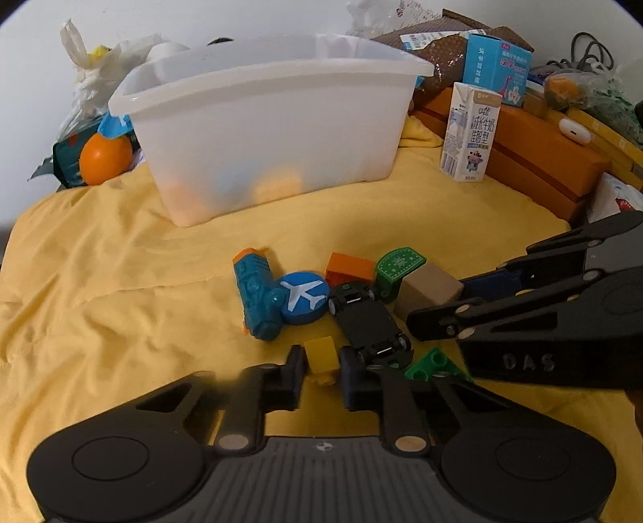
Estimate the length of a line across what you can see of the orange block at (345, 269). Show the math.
Real size ≈ 3.1 cm
Endpoints: (325, 269), (374, 269)
Size in the image = 374 − 325 = 49 px
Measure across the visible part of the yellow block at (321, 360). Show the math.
Real size ≈ 2.4 cm
Endpoints: (318, 337), (326, 386)
Size in the image = √((326 − 318)² + (386 − 337)²) = 50 px
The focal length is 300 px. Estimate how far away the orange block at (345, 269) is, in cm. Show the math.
Distance = focal length × real size ÷ size in the image = 300 × 3.1 ÷ 49 = 19.0 cm
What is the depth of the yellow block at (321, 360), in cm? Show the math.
Distance = focal length × real size ÷ size in the image = 300 × 2.4 ÷ 50 = 14.4 cm
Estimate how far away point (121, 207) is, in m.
0.245
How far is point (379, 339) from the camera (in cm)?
15.4
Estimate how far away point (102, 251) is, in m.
0.216
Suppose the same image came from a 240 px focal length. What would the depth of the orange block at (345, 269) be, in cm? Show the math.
Distance = focal length × real size ÷ size in the image = 240 × 3.1 ÷ 49 = 15.2 cm
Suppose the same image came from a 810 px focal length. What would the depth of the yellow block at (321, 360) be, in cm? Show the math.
Distance = focal length × real size ÷ size in the image = 810 × 2.4 ÷ 50 = 38.9 cm
